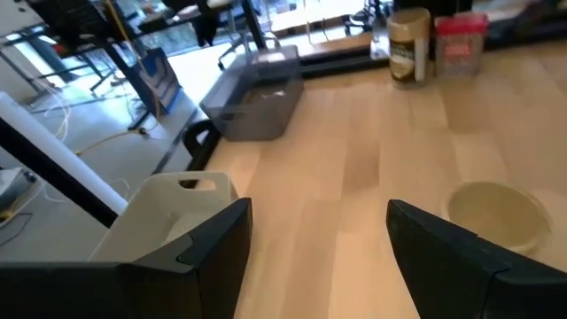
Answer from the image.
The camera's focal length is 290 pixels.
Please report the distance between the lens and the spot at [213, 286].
~0.069 meters.

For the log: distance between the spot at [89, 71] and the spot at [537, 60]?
~4.554 meters.

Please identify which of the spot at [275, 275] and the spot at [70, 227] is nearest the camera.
The spot at [275, 275].

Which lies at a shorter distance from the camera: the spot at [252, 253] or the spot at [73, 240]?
The spot at [252, 253].

